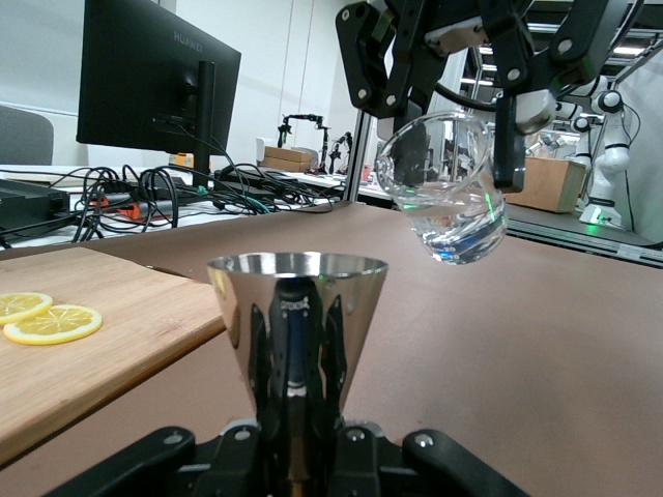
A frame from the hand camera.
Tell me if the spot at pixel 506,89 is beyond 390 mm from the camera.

No.

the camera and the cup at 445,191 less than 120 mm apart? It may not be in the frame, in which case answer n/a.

No.

